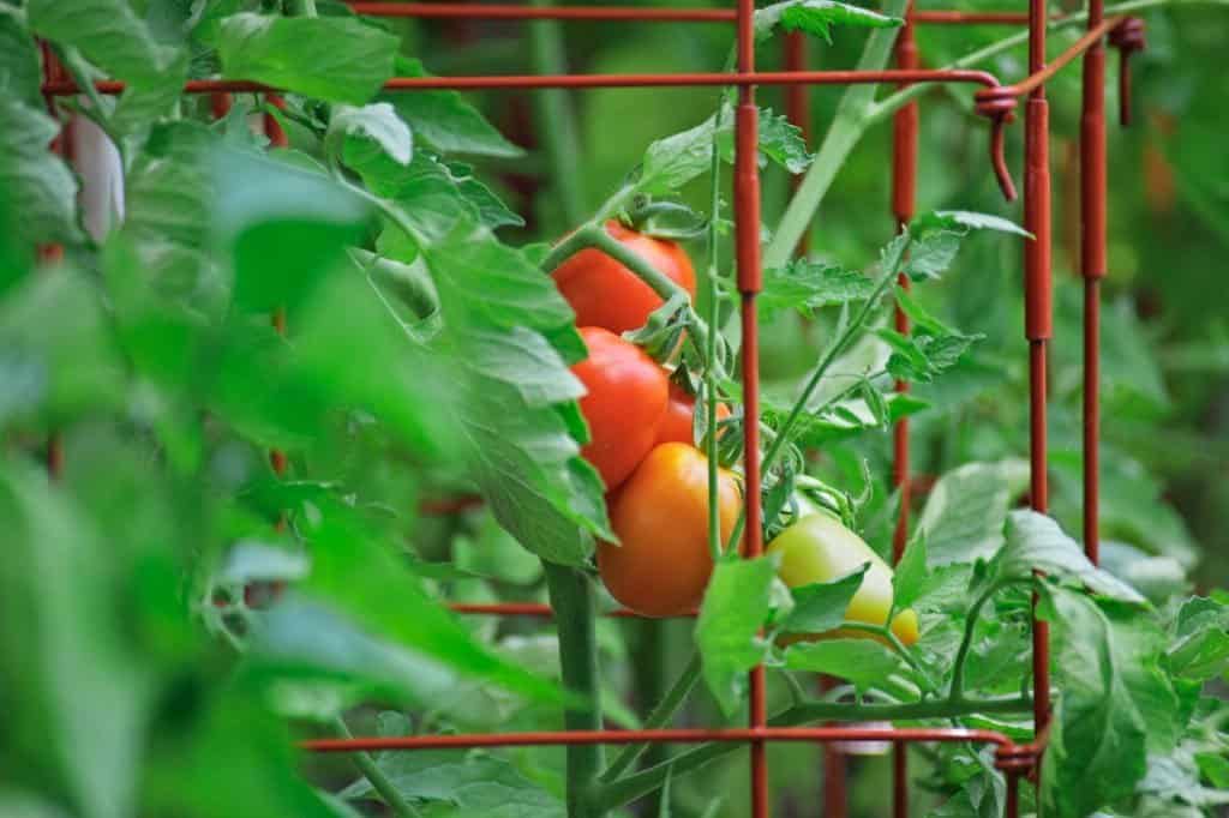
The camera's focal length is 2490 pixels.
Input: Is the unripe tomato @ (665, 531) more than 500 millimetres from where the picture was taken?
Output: yes
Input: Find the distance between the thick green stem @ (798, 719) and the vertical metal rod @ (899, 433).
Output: 300 millimetres
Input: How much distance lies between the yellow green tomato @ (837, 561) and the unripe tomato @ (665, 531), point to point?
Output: 67 millimetres
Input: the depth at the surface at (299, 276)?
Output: 644 millimetres
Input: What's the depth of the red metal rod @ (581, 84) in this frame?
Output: 914 millimetres
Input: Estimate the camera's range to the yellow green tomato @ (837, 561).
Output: 952 millimetres
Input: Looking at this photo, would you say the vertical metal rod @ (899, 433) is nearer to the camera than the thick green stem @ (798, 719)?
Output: no
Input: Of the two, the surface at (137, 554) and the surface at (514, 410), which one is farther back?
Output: the surface at (514, 410)
